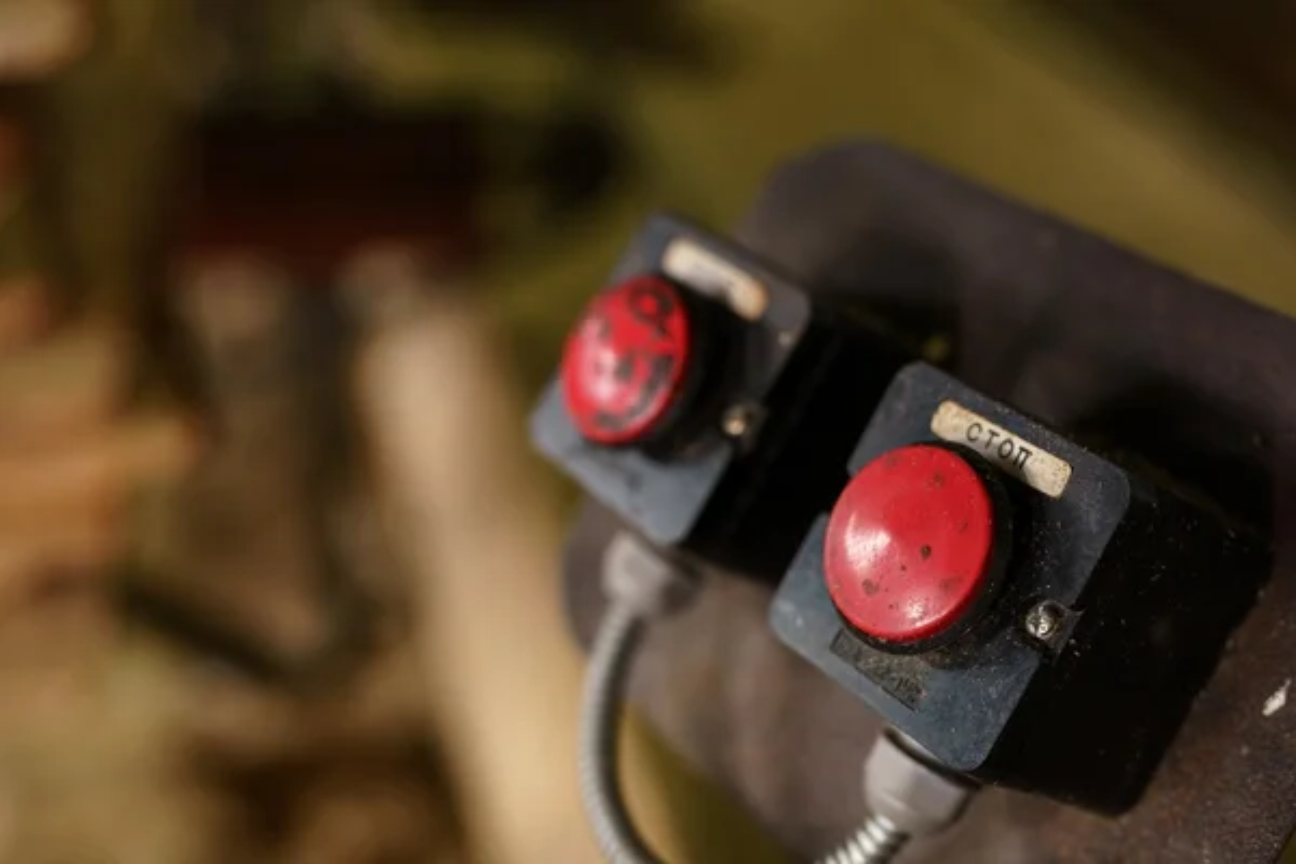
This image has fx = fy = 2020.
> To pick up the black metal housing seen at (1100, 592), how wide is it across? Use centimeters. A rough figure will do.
7
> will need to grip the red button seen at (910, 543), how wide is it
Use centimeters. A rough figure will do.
4
